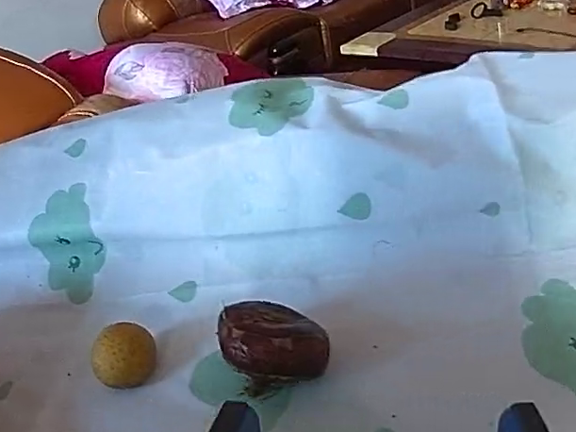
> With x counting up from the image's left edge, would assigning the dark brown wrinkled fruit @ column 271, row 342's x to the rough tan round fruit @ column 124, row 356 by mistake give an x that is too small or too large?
too large
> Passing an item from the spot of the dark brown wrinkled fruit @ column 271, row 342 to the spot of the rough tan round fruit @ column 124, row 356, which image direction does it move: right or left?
left
